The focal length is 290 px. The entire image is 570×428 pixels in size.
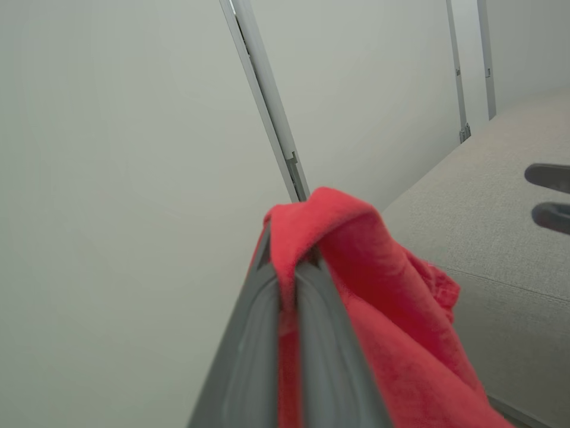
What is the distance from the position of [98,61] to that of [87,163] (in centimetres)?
17.4

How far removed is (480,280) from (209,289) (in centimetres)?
52.4

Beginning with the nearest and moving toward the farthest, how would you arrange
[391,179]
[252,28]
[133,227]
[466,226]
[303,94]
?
[466,226], [133,227], [252,28], [303,94], [391,179]

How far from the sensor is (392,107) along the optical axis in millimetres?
1053

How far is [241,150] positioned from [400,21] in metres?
0.855

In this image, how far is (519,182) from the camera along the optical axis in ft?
1.692

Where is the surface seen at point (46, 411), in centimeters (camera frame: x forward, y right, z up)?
(49.0, -40.6, -33.6)

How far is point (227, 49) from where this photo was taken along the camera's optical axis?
2.038 feet

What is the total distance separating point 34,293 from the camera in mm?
465

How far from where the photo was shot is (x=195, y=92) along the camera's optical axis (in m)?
0.592

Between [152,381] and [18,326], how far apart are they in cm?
26.6

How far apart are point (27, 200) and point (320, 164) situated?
656 millimetres

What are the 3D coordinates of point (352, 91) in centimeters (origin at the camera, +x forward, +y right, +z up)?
(90.2, 21.7, 39.2)

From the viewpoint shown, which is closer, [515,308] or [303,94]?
[515,308]

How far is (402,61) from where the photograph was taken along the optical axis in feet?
3.492

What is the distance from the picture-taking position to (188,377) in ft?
2.139

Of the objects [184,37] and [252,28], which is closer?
[184,37]

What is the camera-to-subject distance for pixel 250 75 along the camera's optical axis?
0.667 metres

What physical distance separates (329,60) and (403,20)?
0.475 meters

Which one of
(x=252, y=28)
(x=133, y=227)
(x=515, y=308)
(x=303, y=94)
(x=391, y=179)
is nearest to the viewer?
(x=515, y=308)

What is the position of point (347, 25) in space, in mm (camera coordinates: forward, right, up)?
(847, 189, 572)

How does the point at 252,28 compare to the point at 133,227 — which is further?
the point at 252,28

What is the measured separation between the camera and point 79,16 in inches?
17.89
